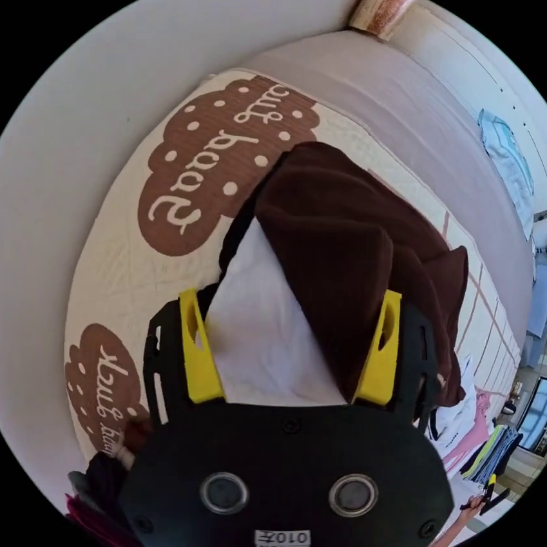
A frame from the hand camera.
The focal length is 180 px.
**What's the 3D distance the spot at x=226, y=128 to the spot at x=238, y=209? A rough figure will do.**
about 5 inches

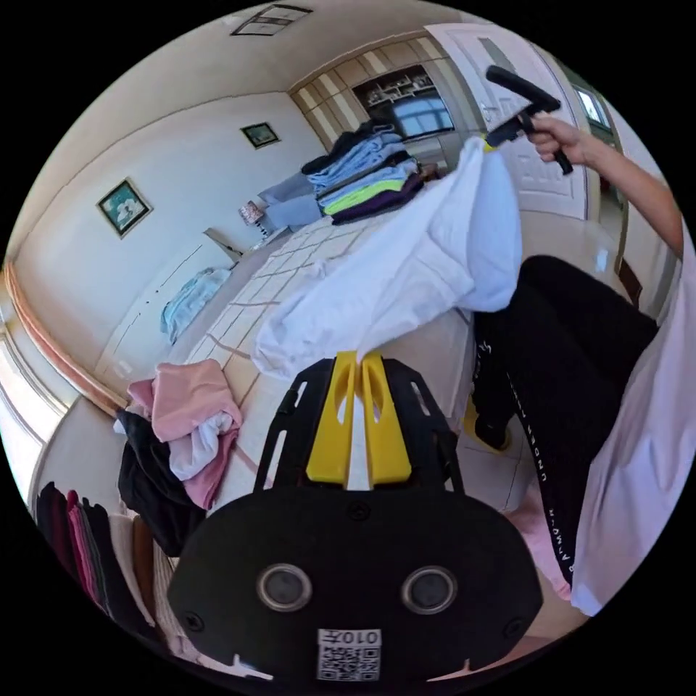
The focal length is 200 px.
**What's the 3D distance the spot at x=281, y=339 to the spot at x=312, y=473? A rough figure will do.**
about 13 inches

